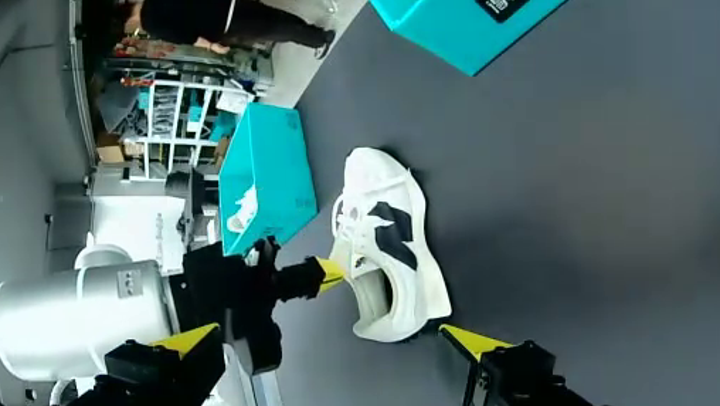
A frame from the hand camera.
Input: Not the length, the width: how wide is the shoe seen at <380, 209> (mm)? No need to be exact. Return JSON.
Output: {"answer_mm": 127}
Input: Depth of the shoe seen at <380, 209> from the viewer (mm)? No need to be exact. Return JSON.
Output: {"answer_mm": 386}
